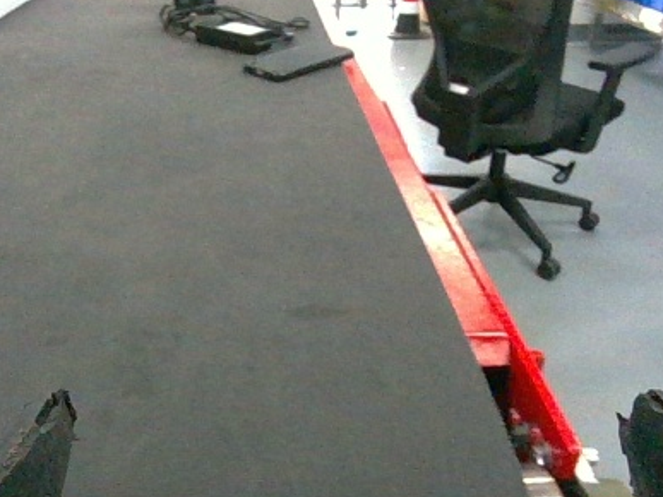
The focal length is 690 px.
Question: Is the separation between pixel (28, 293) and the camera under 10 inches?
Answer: no

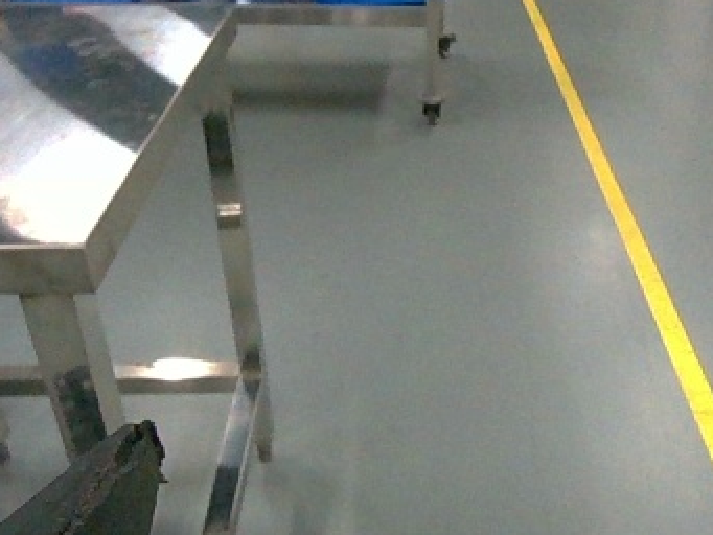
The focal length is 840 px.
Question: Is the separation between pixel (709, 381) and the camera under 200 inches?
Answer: yes

